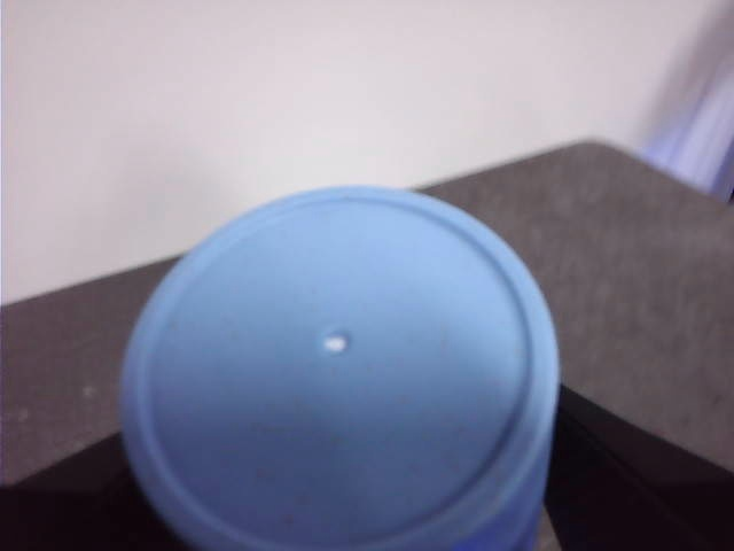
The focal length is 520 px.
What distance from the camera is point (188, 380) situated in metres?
0.086

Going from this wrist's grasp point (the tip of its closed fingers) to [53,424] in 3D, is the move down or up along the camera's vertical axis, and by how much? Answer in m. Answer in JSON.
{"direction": "down", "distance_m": 0.127}

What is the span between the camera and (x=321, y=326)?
8.9 centimetres

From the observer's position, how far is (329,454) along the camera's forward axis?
0.078m

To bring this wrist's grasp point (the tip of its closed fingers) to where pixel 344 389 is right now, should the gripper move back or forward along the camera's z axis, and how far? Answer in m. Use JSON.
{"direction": "back", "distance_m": 0.049}

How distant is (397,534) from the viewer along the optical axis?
0.072 m

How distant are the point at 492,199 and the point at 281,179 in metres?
0.354

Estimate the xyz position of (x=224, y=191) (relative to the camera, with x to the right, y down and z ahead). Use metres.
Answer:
(-0.211, -0.119, 0.730)

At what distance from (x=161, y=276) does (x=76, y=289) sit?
10.8 centimetres

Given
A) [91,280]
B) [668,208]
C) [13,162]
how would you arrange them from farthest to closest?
[668,208]
[91,280]
[13,162]

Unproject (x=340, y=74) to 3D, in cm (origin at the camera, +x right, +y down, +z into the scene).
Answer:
(-4.8, -27.5, 70.9)

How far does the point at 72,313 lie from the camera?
0.667 m

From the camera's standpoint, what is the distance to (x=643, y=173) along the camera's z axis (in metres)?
0.941

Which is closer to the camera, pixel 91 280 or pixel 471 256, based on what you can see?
pixel 471 256

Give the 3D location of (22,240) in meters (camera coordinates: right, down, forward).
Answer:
(-0.431, -0.044, 0.638)

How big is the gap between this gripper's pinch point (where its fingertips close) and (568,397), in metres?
0.046

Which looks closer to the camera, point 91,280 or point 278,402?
point 278,402

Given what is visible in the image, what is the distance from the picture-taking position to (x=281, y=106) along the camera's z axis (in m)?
0.696

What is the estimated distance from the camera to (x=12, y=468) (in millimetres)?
502

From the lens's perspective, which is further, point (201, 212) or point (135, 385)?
point (201, 212)

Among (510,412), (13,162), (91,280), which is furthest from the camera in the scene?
(91,280)

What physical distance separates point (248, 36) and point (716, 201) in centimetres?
77.5

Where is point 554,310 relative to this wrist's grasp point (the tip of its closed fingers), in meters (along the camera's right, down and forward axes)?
(0.231, 0.017, 0.540)

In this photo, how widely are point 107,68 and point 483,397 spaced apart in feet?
2.073

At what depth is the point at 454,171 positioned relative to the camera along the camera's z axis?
92.3 centimetres

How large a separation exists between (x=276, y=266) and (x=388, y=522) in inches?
1.83

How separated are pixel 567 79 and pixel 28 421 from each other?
93.1 centimetres
